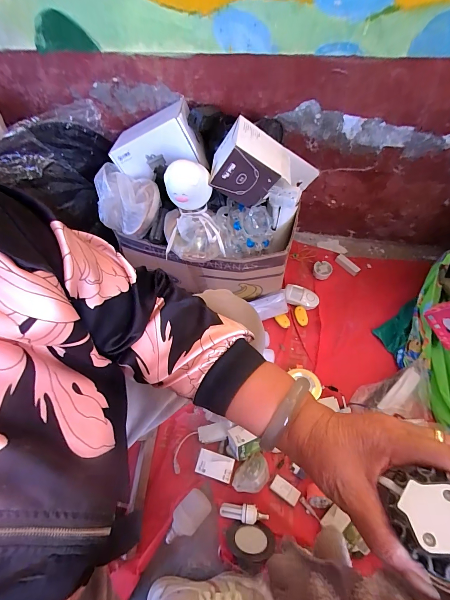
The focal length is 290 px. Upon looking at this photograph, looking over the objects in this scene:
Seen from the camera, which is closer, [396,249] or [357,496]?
[357,496]

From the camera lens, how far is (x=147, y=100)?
0.736 m

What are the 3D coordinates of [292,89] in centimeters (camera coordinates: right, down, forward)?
(15.0, -46.5, 63.6)

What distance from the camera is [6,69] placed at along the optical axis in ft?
2.540

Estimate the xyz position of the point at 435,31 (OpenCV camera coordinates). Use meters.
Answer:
(0.381, -0.486, 0.521)

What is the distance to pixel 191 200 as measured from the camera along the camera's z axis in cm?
61.3

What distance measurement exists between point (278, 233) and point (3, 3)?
845 mm

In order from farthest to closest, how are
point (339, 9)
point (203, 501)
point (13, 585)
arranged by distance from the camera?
point (203, 501)
point (339, 9)
point (13, 585)

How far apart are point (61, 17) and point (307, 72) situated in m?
0.572

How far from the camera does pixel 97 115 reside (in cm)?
77.1

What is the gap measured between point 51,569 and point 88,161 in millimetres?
890

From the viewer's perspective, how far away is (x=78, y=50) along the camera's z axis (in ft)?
2.317

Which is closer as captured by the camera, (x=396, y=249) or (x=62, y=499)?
(x=62, y=499)

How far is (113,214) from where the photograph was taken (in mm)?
664

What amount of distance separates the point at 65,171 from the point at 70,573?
2.780 ft

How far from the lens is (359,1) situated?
19.78 inches

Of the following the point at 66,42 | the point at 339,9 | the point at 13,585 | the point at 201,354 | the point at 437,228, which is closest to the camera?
the point at 13,585

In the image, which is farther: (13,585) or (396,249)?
(396,249)

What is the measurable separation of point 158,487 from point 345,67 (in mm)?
984

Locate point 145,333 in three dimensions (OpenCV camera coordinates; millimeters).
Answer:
(-77, 32, 281)

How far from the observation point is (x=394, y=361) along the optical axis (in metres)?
0.777

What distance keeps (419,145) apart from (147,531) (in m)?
1.070

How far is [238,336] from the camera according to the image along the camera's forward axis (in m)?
0.288
